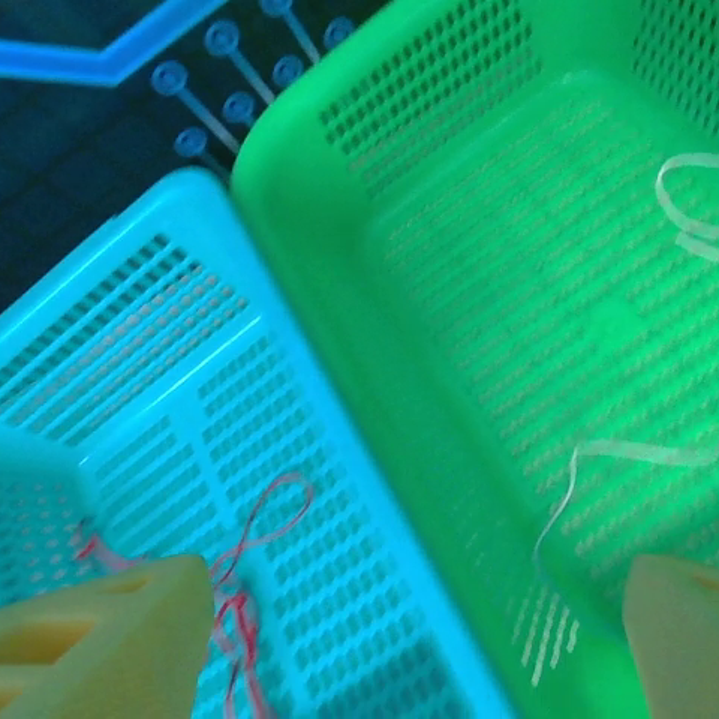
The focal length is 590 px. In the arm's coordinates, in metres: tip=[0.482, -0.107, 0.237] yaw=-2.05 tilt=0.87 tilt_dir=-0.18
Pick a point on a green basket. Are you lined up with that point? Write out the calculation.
Green basket: pixel (463, 232)
Spot straight below the gripper: (565, 582)
Offset right in the picture ≈ -0.042 m
Offset up in the picture ≈ 0.206 m
Picture right, in the arm's axes = (cos(yaw), sin(yaw)) = (cos(-2.05), sin(-2.05)) = (-0.461, -0.887)
Picture up, in the arm's axes = (-sin(yaw), cos(yaw)) = (0.887, -0.461)
Move = offset right * picture right + offset up * picture up = -0.042 * (-0.461, -0.887) + 0.206 * (0.887, -0.461) = (0.202, -0.058) m
Goal = tip + move = (0.482, -0.107) + (0.202, -0.058) = (0.684, -0.165) m
Distance to move = sqrt(0.202^2 + (-0.058)^2) = 0.210 m
Lined up (within 0.02 m)? 0.210 >= 0.02, so no
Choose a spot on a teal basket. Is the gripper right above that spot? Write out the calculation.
Teal basket: pixel (138, 397)
Spot straight below the gripper: (565, 582)
Offset right in the picture ≈ -0.274 m
Offset up in the picture ≈ 0.121 m
Picture right, in the arm's axes = (cos(yaw), sin(yaw)) = (cos(-2.05), sin(-2.05)) = (-0.461, -0.887)
Picture up, in the arm's axes = (-sin(yaw), cos(yaw)) = (0.887, -0.461)
Move = offset right * picture right + offset up * picture up = -0.274 * (-0.461, -0.887) + 0.121 * (0.887, -0.461) = (0.234, 0.187) m
Goal = tip + move = (0.482, -0.107) + (0.234, 0.187) = (0.716, 0.080) m
Distance to move = sqrt(0.234^2 + 0.187^2) = 0.300 m
Lined up (within 0.02 m)? 0.300 >= 0.02, so no
